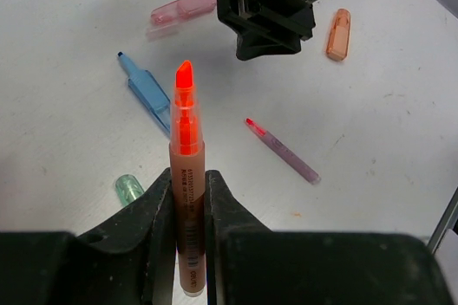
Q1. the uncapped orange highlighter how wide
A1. 1.0 centimeters.

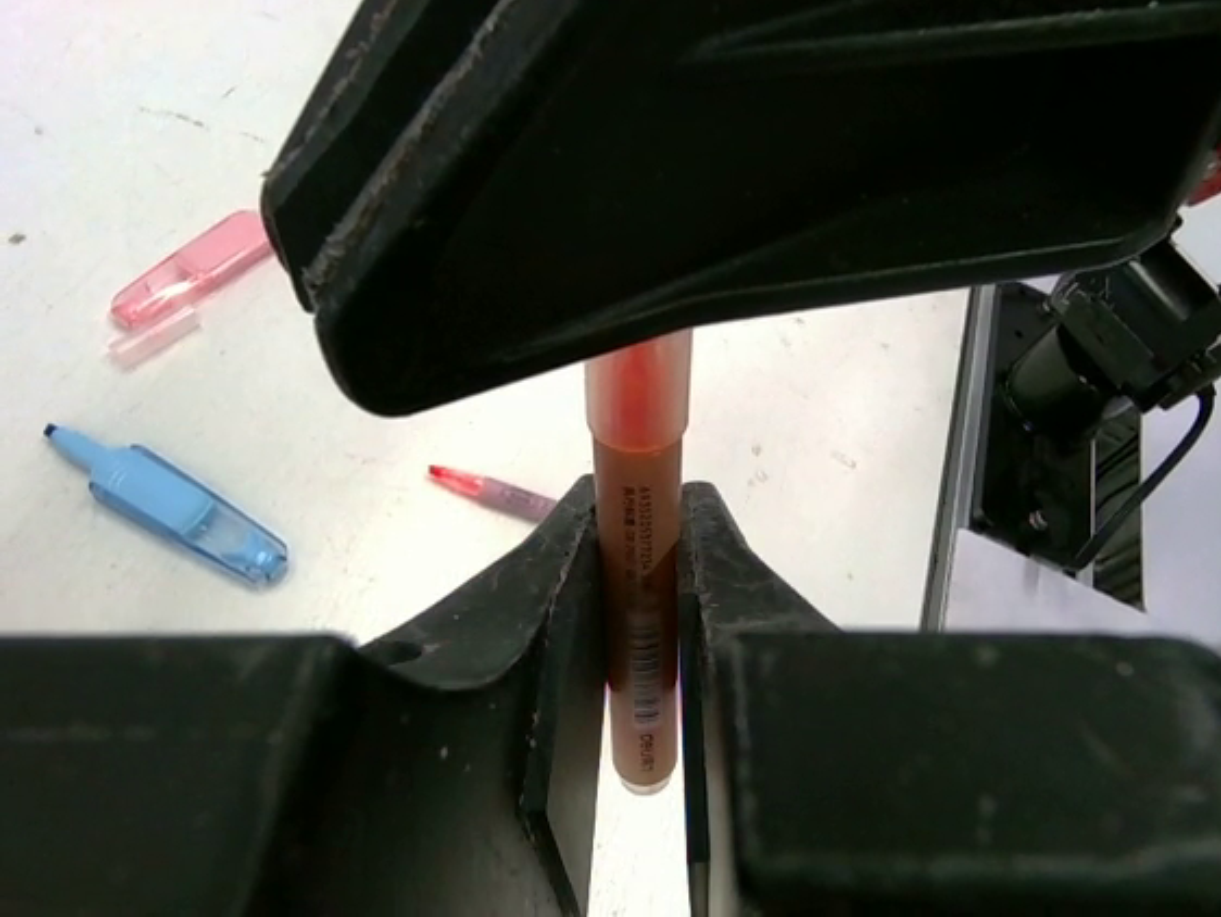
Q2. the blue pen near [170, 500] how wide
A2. 2.8 centimeters.

